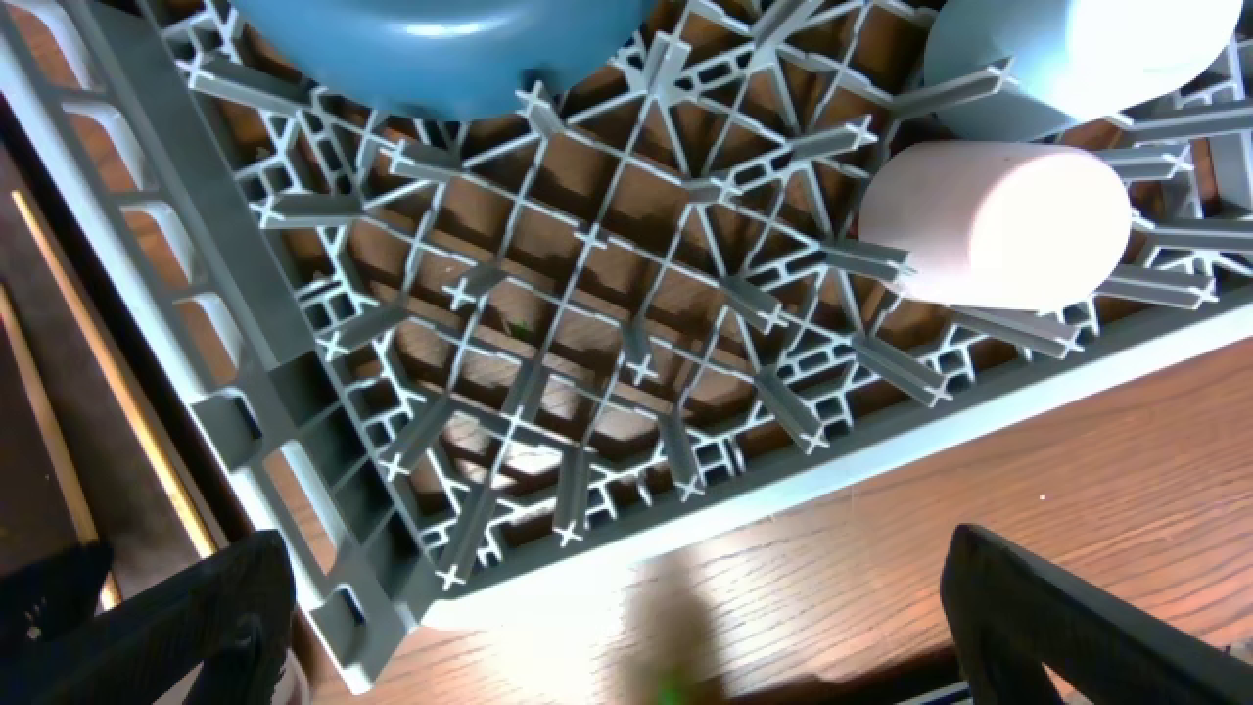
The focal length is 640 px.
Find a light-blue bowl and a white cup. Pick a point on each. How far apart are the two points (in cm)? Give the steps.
Light-blue bowl: pixel (1077, 49), depth ≈ 21.1 cm
White cup: pixel (999, 218), depth ≈ 21.9 cm
Difference across the image ≈ 5.9 cm
Depth difference = 21.9 - 21.1 = 0.8 cm
Distance = √(difference across the image² + depth difference²) = √(5.9² + 0.8²) = 6.0 cm
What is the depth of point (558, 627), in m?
0.374
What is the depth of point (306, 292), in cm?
31.1
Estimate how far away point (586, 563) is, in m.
0.335
